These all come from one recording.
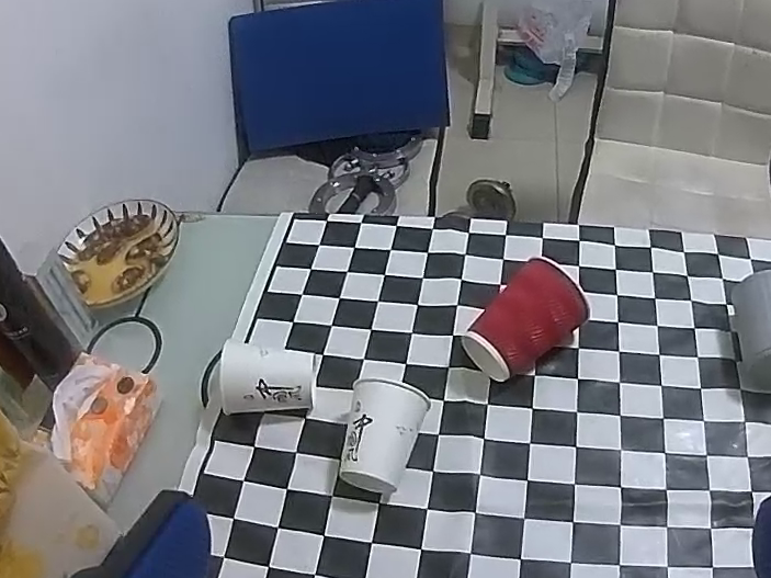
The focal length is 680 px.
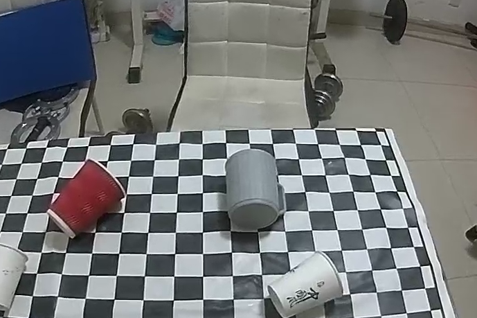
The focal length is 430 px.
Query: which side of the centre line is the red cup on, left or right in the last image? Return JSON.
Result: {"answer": "left"}
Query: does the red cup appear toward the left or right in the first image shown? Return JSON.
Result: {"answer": "right"}
